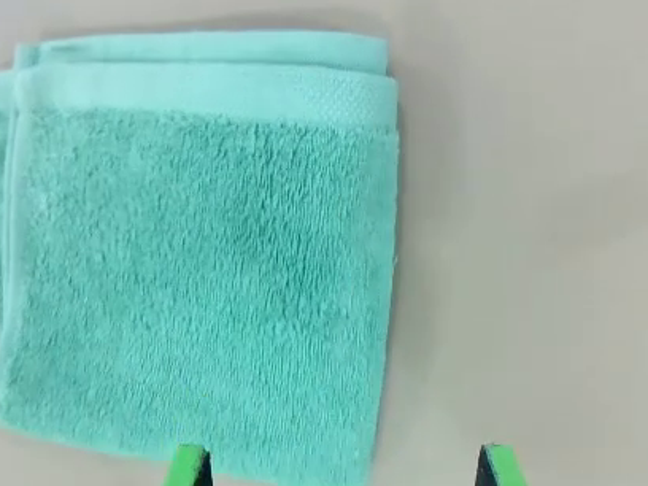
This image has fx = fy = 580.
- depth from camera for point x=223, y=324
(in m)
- 0.229 meters.
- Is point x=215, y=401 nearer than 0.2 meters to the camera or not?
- No.
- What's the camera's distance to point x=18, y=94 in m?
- 0.227 meters.
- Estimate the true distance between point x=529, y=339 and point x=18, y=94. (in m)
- 0.245 meters.
